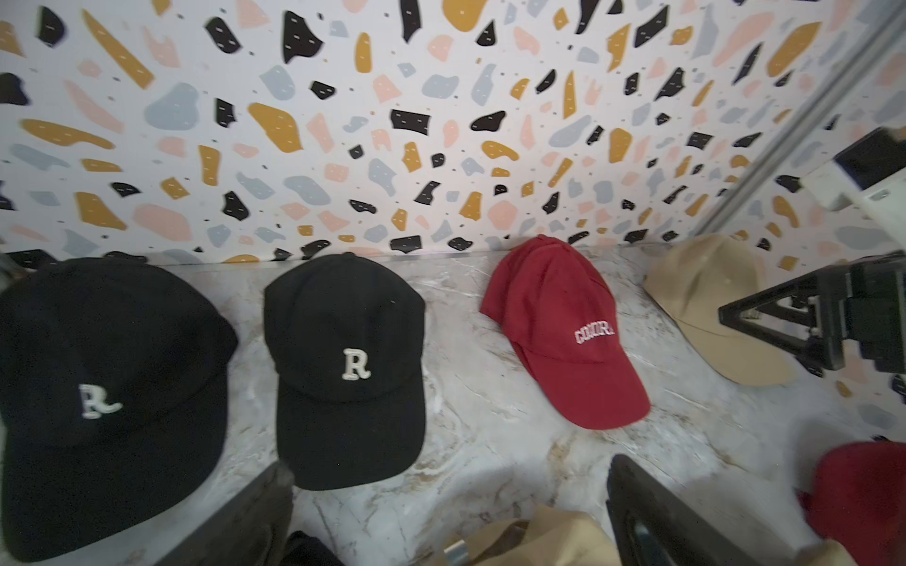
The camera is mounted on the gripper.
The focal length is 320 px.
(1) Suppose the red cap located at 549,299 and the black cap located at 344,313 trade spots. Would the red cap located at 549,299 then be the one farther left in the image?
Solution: yes
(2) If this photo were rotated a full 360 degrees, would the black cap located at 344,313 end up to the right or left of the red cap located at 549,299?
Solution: left
